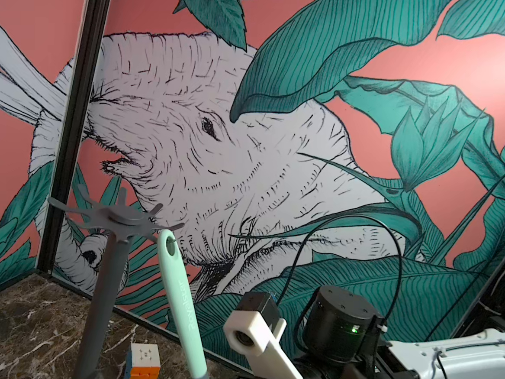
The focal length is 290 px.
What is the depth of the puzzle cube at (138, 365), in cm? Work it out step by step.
Real size ≈ 6.3 cm
Endpoints: (125, 364), (159, 368)
Size in the image = √((159 − 125)² + (368 − 364)²) = 34 px
Distance from the camera = focal length × real size / size in the image = 290 × 6.3 / 34 = 53.7 cm
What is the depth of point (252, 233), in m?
0.708
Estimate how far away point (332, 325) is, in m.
0.298
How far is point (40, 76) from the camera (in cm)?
60.2
